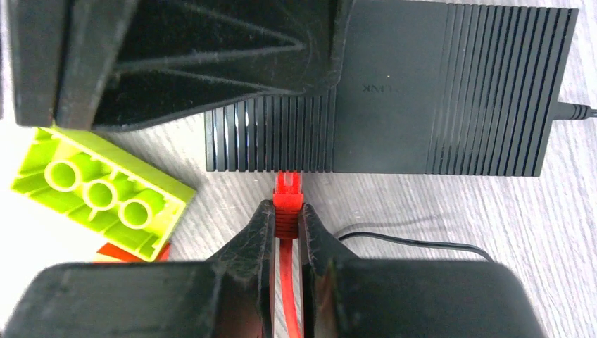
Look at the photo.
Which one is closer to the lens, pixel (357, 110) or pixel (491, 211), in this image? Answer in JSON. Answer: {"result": "pixel (357, 110)"}
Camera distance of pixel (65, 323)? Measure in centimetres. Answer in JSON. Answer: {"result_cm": 3.0}
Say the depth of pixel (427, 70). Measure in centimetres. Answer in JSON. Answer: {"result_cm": 11.5}
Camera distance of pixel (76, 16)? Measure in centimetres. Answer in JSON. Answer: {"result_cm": 3.6}
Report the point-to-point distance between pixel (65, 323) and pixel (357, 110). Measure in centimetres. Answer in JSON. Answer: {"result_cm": 10.7}
